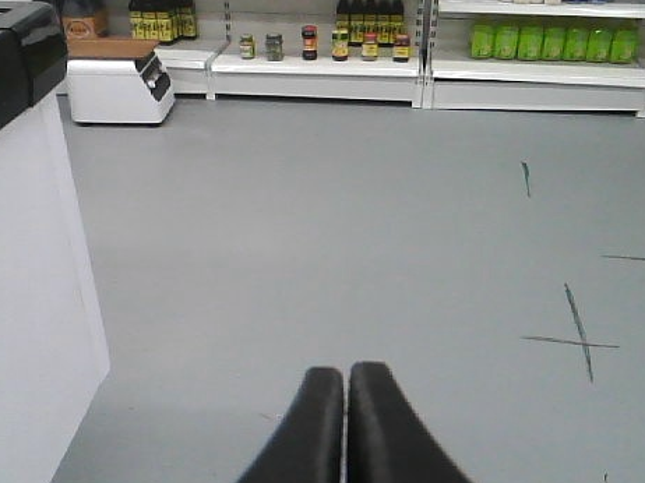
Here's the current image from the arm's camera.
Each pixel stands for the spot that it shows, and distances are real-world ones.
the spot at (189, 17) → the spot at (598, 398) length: 9 feet
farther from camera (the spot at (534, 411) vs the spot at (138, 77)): the spot at (138, 77)
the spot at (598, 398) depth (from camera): 5 feet
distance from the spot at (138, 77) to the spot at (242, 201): 3 feet
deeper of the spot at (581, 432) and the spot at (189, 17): the spot at (189, 17)
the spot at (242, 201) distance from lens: 7 feet
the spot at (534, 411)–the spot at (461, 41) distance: 7 feet
